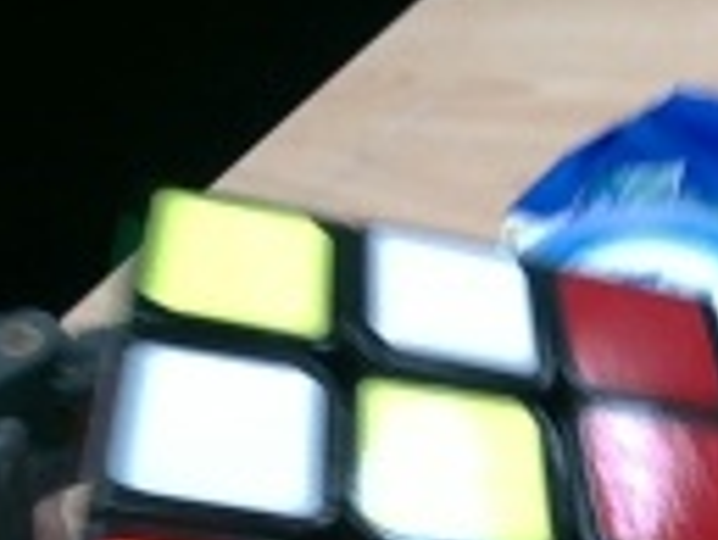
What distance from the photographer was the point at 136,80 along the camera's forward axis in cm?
111.4

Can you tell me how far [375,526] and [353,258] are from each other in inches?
1.24

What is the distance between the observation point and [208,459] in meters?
0.10

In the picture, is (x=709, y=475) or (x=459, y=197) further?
(x=459, y=197)

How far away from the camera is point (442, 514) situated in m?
0.10

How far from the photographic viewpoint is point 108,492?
0.299 ft

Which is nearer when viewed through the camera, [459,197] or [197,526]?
[197,526]

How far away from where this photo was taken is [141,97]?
111.7 cm

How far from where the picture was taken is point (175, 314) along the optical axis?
106 mm

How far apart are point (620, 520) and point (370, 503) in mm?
21

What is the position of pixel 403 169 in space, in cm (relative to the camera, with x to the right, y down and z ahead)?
(1.7, -3.7, 47.4)

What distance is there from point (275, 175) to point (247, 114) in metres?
0.68

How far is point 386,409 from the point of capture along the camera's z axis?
104mm

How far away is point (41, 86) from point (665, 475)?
100.8cm

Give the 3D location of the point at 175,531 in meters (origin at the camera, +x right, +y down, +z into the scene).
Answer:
(-0.014, 0.020, 0.090)

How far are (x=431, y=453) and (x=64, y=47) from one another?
102.0 centimetres

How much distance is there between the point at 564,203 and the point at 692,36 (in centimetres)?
14.4

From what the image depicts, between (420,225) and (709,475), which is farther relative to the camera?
(420,225)

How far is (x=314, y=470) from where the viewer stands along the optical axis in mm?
97

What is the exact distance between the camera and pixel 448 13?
1.868 ft

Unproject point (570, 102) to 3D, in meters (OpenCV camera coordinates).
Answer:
(0.078, -0.060, 0.457)
